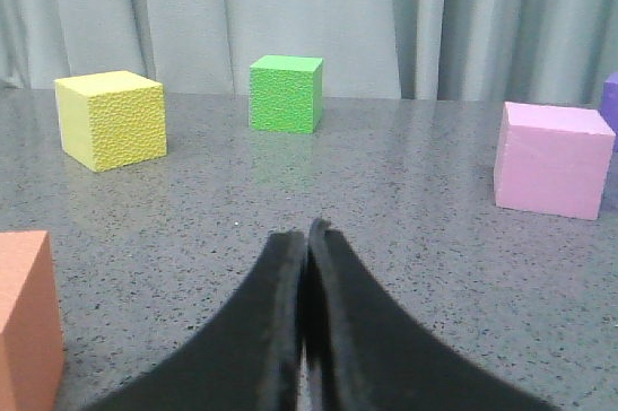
Operator: Before I pick it up, is the block @ [112, 112] wider than 40 millimetres?
Robot: yep
Operator: Can you tell how far the block @ [112, 112] is from the camera?
Robot: 411 millimetres
